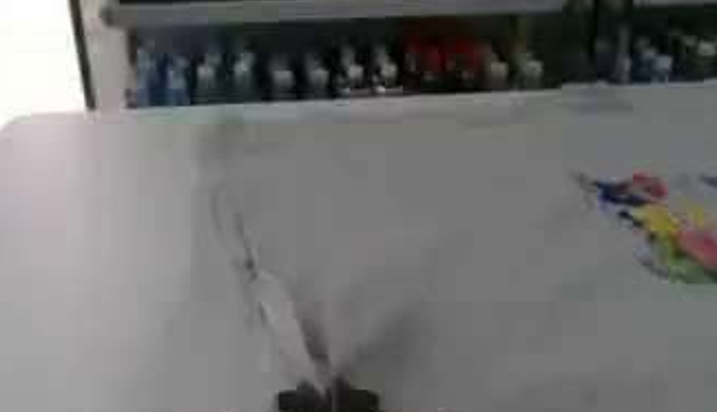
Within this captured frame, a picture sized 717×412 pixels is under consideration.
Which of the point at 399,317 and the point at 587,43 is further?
the point at 587,43

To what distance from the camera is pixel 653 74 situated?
1539mm

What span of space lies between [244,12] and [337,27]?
0.992 ft

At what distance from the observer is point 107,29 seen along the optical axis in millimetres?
1377

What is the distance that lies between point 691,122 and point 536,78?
92.2 centimetres

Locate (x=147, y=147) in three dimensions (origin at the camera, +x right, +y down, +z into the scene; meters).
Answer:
(-0.180, -0.050, 0.604)

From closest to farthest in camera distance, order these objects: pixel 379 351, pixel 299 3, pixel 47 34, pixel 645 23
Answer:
1. pixel 379 351
2. pixel 299 3
3. pixel 645 23
4. pixel 47 34

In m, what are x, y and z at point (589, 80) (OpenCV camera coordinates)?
(0.427, -0.233, 1.424)

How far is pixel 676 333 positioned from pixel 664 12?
4.800ft

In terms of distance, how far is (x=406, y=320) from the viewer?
1.205 ft

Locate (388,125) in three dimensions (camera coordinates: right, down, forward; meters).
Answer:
(0.022, -0.066, 0.604)

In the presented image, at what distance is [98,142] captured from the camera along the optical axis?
0.61m

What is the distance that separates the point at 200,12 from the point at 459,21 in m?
0.58

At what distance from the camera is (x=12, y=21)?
6.433ft

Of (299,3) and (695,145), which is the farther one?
(299,3)

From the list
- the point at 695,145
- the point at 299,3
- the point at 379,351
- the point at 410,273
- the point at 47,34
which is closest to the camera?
the point at 379,351

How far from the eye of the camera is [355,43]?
1624mm

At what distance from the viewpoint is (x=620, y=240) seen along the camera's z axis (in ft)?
1.46

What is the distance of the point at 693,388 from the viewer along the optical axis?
334mm

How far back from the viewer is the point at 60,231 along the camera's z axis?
477 mm

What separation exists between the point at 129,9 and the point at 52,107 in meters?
0.89

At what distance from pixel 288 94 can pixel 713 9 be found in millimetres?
949

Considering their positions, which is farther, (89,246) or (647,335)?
(89,246)
